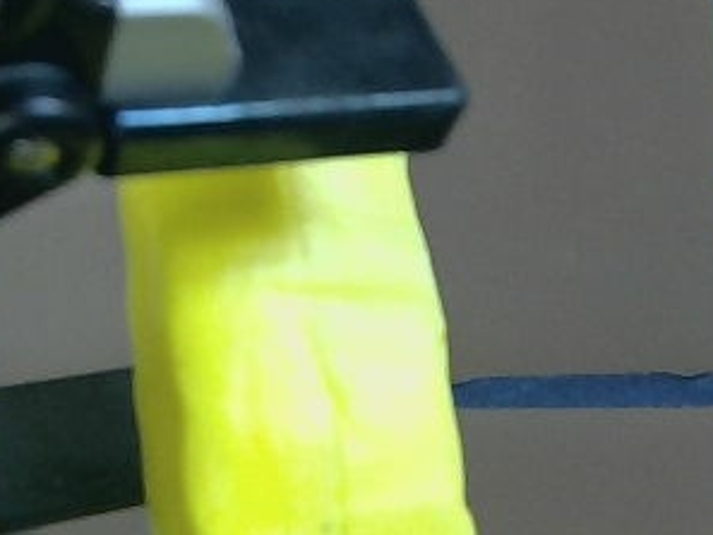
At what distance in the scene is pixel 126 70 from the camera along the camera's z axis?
9.0 centimetres

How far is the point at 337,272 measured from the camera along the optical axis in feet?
0.378

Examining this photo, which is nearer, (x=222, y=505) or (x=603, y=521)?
(x=222, y=505)

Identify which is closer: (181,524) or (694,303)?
(181,524)

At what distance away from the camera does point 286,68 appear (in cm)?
10.0

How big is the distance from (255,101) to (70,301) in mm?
388

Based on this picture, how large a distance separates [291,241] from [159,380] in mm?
20

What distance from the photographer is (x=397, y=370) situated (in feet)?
0.374

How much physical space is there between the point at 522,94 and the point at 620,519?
0.452ft

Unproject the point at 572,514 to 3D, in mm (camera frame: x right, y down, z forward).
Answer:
(62, 72, 341)

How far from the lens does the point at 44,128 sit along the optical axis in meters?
0.088

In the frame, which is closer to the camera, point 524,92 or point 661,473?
point 661,473

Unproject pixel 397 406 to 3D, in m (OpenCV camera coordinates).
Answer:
(0.004, 0.014, 0.113)

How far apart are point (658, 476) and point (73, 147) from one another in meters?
0.272

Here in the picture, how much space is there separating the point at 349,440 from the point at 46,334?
38.3 centimetres

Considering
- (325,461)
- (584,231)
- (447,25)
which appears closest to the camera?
(325,461)

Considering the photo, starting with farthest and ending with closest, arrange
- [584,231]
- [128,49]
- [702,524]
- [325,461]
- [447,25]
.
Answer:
[447,25]
[584,231]
[702,524]
[325,461]
[128,49]

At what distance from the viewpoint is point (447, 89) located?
105mm

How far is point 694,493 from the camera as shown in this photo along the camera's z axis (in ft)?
1.068

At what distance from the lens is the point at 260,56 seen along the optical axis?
9.9cm

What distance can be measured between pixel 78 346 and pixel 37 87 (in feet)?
1.261

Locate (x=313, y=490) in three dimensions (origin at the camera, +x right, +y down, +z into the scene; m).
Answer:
(-0.004, 0.021, 0.108)

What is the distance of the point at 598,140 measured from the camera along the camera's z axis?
362 mm
